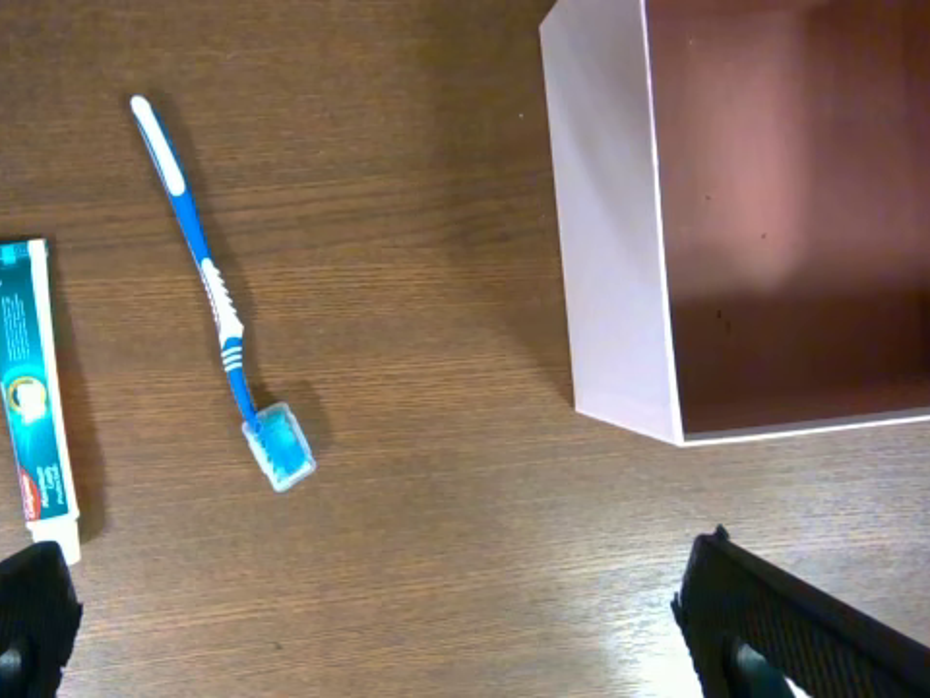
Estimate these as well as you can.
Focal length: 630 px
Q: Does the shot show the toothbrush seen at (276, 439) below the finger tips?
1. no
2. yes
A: 1
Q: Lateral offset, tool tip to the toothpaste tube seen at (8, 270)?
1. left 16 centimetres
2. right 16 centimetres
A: 1
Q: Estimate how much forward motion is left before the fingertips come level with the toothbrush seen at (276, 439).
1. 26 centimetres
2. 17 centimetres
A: 2
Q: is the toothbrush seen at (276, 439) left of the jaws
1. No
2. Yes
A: 2
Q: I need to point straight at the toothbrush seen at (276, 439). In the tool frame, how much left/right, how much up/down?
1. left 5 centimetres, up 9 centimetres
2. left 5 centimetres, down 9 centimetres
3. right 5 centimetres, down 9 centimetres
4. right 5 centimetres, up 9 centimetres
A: 2
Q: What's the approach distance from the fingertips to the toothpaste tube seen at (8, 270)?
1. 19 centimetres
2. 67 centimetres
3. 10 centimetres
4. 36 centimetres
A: 1
